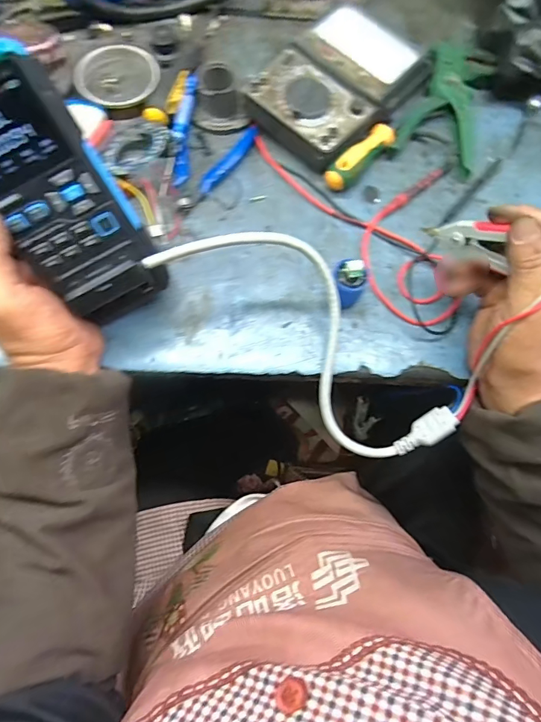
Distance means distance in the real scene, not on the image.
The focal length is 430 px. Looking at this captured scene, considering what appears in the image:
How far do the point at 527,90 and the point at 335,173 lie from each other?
0.778ft

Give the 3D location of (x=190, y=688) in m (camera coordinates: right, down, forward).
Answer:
(-0.043, 0.177, 0.234)

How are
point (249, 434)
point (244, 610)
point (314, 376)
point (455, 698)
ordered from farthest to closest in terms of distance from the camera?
point (249, 434) > point (314, 376) > point (244, 610) > point (455, 698)

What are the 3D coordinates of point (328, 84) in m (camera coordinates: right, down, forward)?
(0.057, -0.273, 0.428)

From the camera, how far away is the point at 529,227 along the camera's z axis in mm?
290

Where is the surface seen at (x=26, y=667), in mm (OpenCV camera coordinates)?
(-148, 186, 263)

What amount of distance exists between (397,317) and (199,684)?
0.31 m

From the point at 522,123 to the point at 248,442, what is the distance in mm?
834

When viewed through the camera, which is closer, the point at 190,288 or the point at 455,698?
the point at 455,698

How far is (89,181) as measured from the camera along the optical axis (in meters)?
0.30

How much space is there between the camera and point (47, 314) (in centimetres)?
29.9

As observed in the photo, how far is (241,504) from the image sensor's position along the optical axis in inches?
20.13

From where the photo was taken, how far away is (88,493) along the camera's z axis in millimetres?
308

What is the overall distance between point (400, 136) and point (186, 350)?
1.000 feet

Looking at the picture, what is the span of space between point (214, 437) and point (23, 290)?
2.635ft

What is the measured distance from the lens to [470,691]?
203mm

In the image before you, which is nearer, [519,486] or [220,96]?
[519,486]

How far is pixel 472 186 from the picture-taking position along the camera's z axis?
1.426 feet

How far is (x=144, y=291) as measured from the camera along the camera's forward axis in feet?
1.16

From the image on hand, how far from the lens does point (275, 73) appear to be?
430mm

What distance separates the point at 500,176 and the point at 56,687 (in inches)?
22.05

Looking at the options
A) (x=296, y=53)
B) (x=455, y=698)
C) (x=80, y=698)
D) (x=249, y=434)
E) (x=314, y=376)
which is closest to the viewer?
(x=455, y=698)
